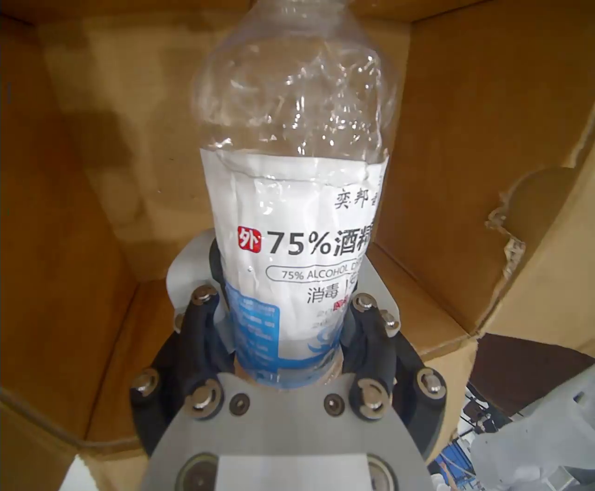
Query: Is the box walls @ x=70, y=186 further back in the scene than the point at x=211, y=295? (yes/no)
Result: yes
Query: Can you see whether the point at x=288, y=345 or the point at x=182, y=484 is farther from the camera?
Result: the point at x=288, y=345
Query: Let me know the depth of the bottle @ x=297, y=186. (Unit: inches)
Result: 2.4 in
Query: Is the point at x=160, y=63 more in the foreground than the point at x=376, y=239? (yes/no)
Result: yes
Query: How do the point at x=143, y=269 and the point at x=162, y=427 compare, which is closer to the camera?
Result: the point at x=162, y=427
Query: Q: distance between the box walls @ x=70, y=186 and the point at x=160, y=63 (inches)?
Result: 4.4 in
Query: Please determine how far apart the point at x=182, y=484 and the point at x=288, y=345 are. (Unit: inches)
Result: 2.0 in
